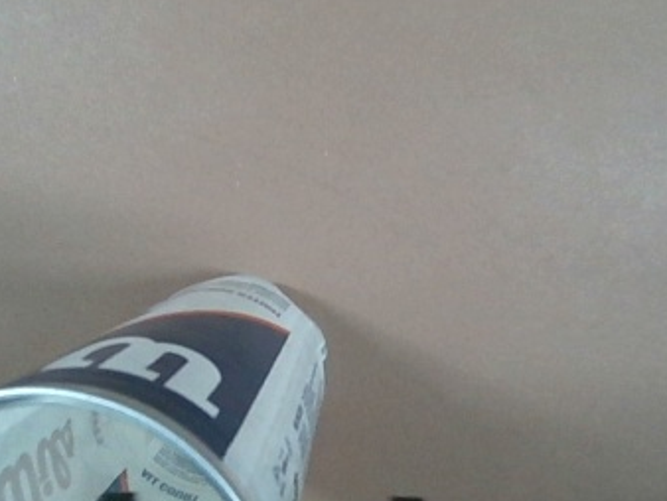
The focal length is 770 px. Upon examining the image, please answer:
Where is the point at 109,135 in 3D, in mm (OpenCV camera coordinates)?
(-96, -49, 326)

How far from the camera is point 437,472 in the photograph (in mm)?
328

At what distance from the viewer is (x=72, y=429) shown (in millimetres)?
189

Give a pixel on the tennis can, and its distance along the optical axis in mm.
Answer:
(202, 381), 157 mm

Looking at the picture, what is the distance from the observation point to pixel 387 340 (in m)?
0.326

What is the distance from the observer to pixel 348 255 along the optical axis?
0.325 meters

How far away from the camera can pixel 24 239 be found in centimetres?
32.8

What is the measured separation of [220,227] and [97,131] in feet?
0.219

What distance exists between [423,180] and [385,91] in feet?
0.132

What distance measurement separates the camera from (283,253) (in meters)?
0.326

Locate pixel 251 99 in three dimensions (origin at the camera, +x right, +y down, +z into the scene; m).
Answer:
(-0.035, -0.063, 0.324)

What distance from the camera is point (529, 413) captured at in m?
0.326

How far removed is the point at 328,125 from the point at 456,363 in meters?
0.115

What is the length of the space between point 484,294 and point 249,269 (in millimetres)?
100

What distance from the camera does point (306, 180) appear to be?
1.065 feet
